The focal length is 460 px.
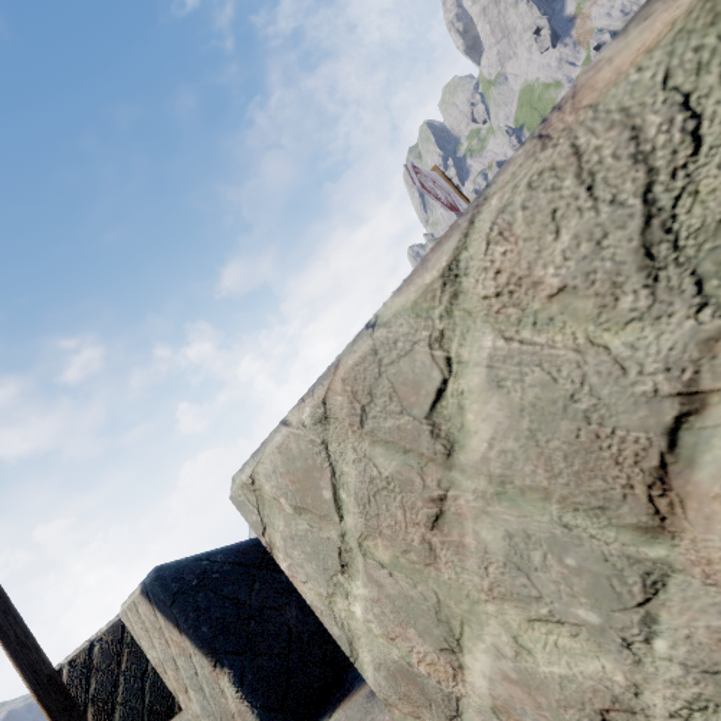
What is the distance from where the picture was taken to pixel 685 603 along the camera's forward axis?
566 millimetres

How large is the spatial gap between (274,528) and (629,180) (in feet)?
3.34

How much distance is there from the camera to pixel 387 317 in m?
0.69

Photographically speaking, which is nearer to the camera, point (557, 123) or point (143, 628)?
point (557, 123)

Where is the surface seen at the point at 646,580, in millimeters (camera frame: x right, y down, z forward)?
(357, 276, 585)

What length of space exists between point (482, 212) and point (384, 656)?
995 mm

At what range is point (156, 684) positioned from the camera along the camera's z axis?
3.86 m

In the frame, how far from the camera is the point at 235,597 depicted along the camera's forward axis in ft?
7.07

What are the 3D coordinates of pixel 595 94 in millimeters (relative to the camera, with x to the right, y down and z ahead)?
(217, -246, 446)

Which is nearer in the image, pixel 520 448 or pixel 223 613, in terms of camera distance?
pixel 520 448

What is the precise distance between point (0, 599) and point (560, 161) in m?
4.46

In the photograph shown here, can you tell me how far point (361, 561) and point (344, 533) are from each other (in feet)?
0.23

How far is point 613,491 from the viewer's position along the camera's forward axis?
1.86ft

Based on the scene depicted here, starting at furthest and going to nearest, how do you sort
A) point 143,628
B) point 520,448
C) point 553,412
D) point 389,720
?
1. point 143,628
2. point 389,720
3. point 520,448
4. point 553,412

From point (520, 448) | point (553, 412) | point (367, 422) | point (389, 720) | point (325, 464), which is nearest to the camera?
point (553, 412)

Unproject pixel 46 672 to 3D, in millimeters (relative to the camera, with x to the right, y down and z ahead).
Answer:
(-2277, 2269, 3174)

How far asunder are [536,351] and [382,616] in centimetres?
73

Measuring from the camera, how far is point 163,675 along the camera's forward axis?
2.81 meters

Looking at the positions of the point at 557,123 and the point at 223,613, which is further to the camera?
the point at 223,613

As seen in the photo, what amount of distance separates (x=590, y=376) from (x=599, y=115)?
0.26 metres

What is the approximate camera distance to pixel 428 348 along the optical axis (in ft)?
2.12

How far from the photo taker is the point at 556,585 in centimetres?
67

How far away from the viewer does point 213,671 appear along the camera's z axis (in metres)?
2.02
